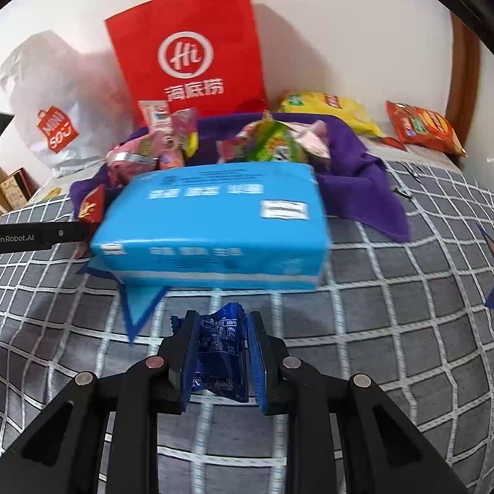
1. which one closer to camera, the blue snack packet seen at (221, 372) or the big blue tissue pack seen at (232, 225)? Answer in JSON.
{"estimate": "blue snack packet"}
2. Jaw opening for the big blue tissue pack seen at (232, 225) (cm)? Answer in JSON.
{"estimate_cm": 9.2}
